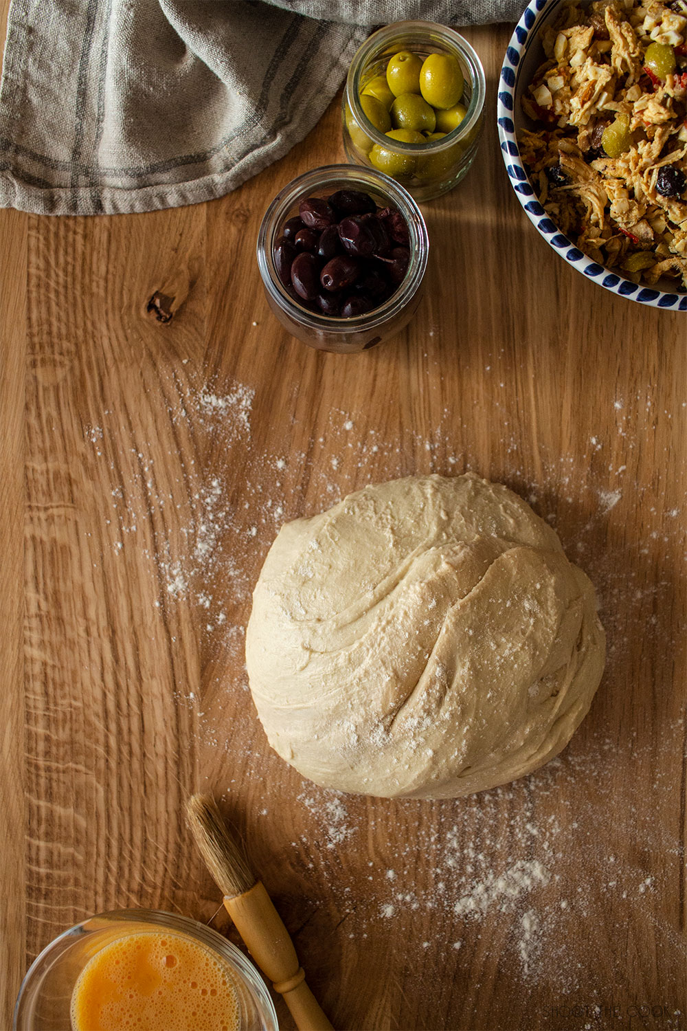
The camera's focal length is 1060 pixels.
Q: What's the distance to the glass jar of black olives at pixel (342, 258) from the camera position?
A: About 47.0 cm.
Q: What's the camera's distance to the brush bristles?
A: Around 51.4 cm.
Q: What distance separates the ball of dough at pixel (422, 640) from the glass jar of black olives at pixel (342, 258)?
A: approx 17.2 cm
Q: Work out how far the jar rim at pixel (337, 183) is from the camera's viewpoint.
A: Roughly 50.3 cm.
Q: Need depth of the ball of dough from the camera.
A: Its depth is about 46.8 cm.
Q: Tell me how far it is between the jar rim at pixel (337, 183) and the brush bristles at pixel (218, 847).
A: It comes to 32.2 cm.
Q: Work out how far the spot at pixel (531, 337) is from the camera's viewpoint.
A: It's roughly 54.0 cm from the lens.
